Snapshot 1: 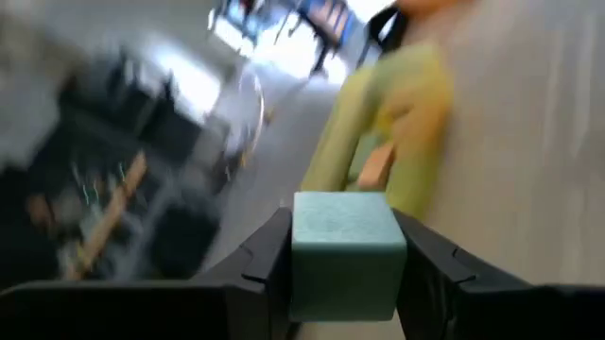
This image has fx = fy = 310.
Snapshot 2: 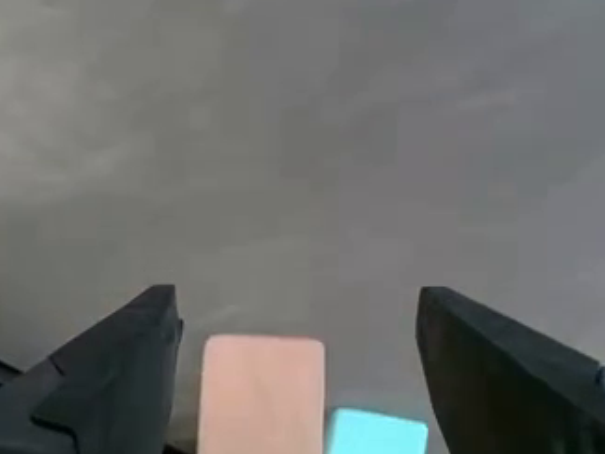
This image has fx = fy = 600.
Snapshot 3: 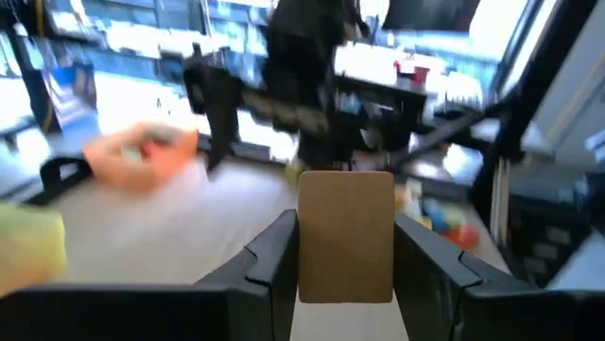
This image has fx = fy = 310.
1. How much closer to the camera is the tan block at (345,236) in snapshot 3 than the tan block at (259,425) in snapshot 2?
0.04 meters
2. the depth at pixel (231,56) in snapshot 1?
around 3.84 meters
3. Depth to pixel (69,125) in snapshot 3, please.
around 2.41 meters
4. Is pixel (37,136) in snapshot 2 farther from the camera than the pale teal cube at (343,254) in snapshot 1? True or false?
true
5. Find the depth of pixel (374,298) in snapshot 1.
around 0.09 meters
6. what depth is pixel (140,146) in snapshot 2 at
around 0.11 meters
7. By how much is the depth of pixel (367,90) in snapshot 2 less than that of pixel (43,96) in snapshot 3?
2.10 meters
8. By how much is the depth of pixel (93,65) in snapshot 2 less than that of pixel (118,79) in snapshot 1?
2.93 meters
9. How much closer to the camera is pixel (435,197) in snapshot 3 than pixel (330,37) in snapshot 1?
2.04 meters
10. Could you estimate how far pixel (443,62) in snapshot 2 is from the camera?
around 0.11 meters
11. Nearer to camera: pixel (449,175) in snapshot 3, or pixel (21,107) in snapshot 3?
pixel (449,175) in snapshot 3
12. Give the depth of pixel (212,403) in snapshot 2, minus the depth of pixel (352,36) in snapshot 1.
-2.54 meters
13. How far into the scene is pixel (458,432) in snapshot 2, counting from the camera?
around 0.09 meters
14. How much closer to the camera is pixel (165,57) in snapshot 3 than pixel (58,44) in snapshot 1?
1.10 meters
